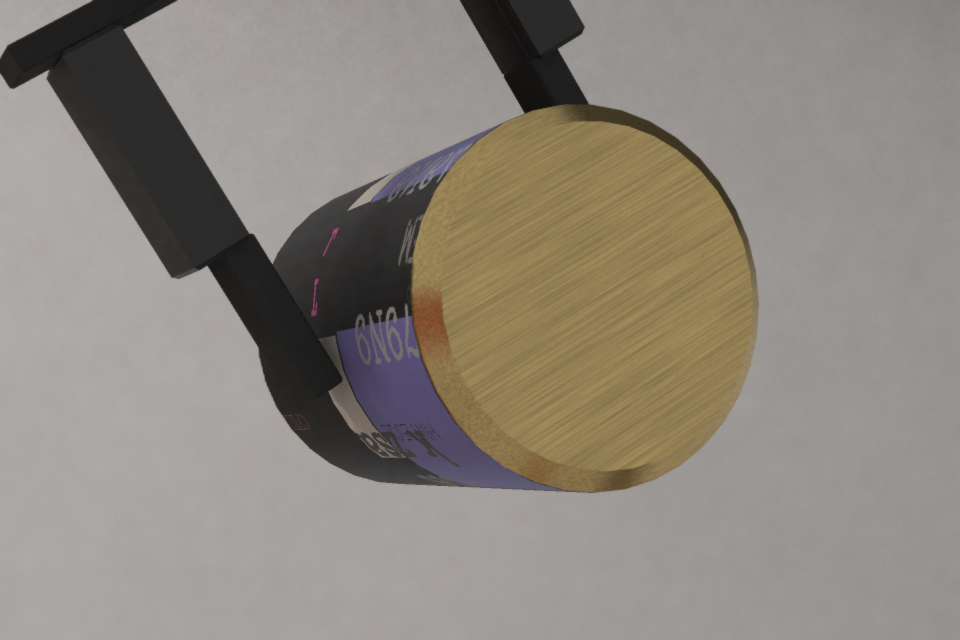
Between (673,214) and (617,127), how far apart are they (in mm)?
20

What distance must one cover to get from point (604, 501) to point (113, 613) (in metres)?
0.210

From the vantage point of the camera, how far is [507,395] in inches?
11.63

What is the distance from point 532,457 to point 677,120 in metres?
0.478

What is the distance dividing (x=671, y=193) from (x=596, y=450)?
5.2 centimetres

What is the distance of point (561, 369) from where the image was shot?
0.300 metres

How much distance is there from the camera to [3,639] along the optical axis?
670 mm

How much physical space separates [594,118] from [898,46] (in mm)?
500

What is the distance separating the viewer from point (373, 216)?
32.8 centimetres

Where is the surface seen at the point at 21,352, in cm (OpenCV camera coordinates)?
(-20.1, 1.4, 71.4)

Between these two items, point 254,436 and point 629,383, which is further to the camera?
point 254,436

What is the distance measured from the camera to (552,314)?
30.0 cm

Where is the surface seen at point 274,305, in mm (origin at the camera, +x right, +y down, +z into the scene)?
(-41, -3, 328)

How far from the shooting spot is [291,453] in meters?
0.698

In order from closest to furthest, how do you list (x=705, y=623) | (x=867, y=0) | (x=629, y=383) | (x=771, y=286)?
(x=629, y=383) < (x=705, y=623) < (x=771, y=286) < (x=867, y=0)

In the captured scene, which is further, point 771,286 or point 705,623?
point 771,286

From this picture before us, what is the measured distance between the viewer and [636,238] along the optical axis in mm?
309

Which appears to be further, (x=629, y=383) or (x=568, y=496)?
(x=568, y=496)

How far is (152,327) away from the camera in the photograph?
718 millimetres

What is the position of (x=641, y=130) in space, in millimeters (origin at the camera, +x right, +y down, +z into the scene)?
(31, -36, 311)

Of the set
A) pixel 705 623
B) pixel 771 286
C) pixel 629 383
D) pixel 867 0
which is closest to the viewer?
pixel 629 383

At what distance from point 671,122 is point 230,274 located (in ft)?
1.492

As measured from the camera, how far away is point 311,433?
1.237 ft
